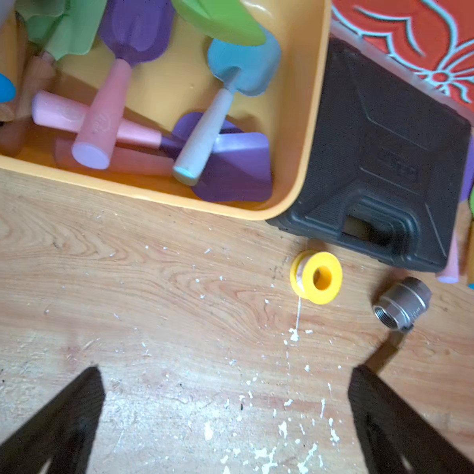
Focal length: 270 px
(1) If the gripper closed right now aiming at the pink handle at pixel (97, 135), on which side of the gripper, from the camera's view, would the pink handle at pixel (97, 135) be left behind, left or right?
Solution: Left.
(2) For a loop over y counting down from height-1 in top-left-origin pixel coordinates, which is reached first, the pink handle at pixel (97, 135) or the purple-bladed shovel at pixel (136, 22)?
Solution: The pink handle.
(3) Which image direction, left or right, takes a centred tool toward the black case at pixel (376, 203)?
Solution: Right.
